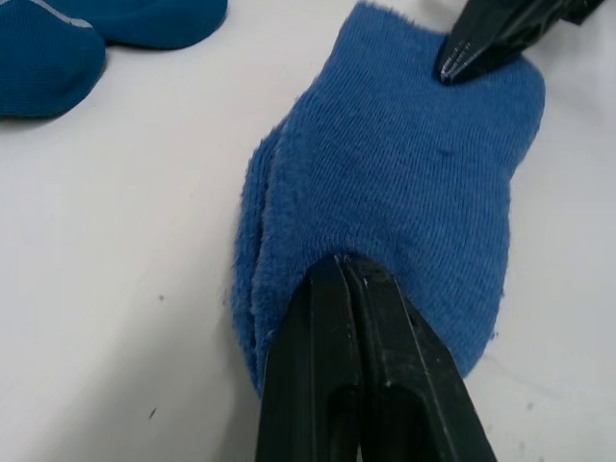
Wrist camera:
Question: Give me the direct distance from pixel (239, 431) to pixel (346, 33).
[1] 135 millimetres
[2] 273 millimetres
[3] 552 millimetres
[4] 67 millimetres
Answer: 1

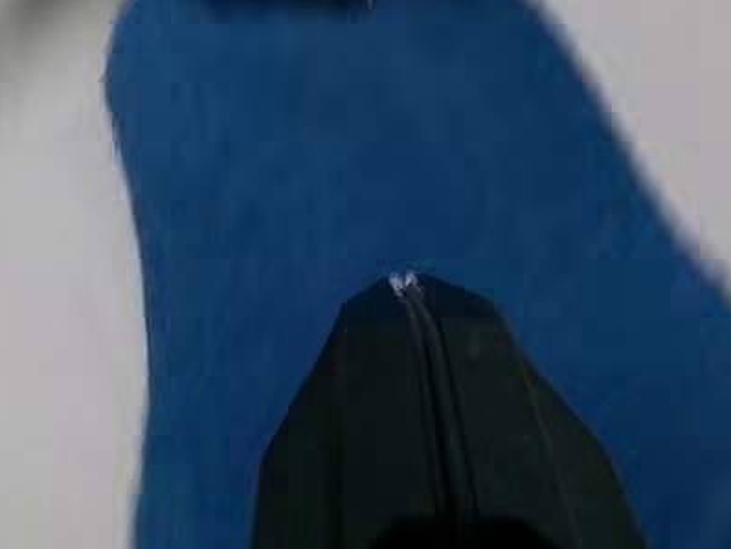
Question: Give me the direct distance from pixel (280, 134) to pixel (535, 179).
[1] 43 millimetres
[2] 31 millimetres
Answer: 1

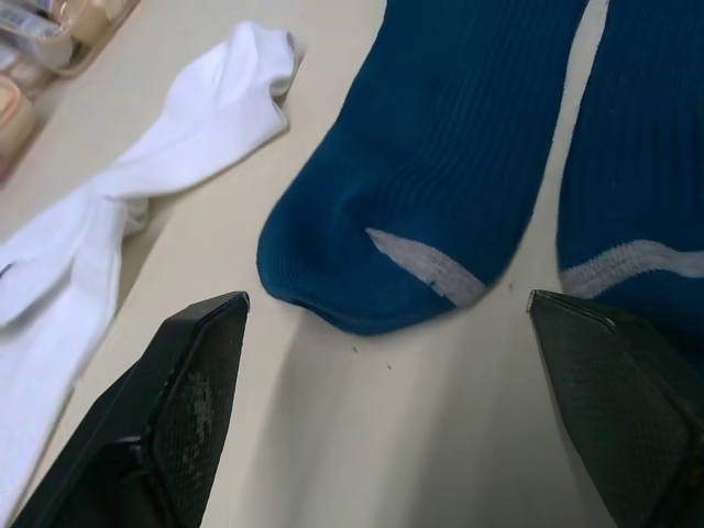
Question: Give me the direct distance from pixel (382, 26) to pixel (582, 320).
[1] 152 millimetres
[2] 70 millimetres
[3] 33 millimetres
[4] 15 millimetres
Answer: 1

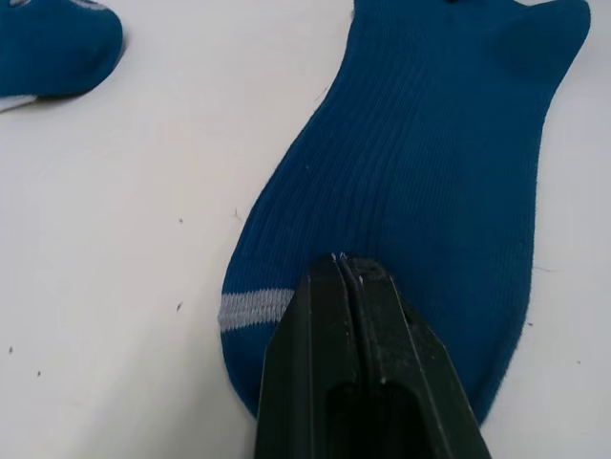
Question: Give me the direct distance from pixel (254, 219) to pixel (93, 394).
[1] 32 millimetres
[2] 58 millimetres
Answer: 2

